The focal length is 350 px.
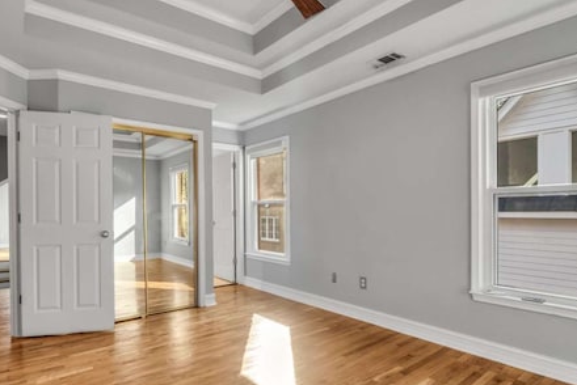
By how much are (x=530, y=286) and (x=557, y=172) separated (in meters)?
0.87

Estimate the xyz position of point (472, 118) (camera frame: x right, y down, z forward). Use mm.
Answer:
(1502, -600, 2956)

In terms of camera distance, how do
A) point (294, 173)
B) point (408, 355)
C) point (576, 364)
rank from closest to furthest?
point (576, 364) → point (408, 355) → point (294, 173)

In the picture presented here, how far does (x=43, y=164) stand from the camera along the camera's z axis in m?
3.30

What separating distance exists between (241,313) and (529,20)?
3.75 metres

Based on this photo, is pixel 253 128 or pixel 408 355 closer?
pixel 408 355

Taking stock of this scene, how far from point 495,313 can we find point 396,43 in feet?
7.60

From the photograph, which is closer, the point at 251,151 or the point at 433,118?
the point at 433,118

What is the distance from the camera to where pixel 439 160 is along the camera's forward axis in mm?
3184

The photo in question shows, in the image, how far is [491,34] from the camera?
2844mm

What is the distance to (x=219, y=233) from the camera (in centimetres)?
583

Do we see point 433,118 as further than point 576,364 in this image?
Yes

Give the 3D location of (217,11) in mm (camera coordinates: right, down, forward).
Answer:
(-659, -1654, 3295)

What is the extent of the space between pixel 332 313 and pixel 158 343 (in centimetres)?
193

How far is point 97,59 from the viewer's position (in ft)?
10.4

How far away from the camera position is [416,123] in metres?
3.38

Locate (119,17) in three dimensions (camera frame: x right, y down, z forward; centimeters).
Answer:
(-139, -143, 294)

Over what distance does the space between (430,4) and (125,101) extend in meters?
3.05

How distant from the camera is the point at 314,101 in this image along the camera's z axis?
442 cm

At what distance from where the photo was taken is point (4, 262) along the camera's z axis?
20.1ft

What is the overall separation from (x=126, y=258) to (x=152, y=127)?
5.28 feet

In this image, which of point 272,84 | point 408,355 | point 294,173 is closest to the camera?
point 408,355

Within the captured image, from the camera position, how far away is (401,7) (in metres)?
2.73
